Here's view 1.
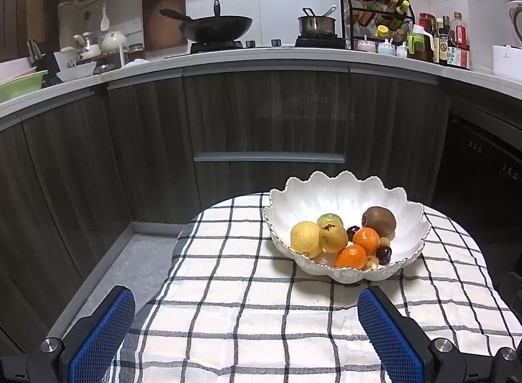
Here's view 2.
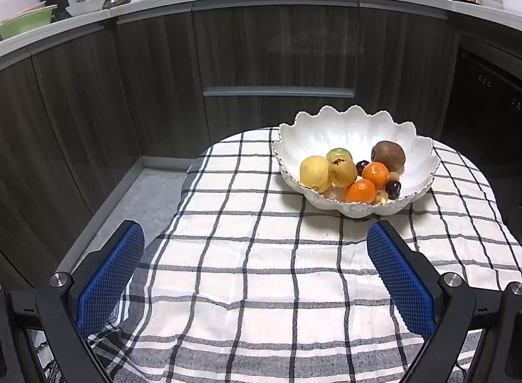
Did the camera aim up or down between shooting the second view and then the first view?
up
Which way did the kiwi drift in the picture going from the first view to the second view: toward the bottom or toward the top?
toward the top
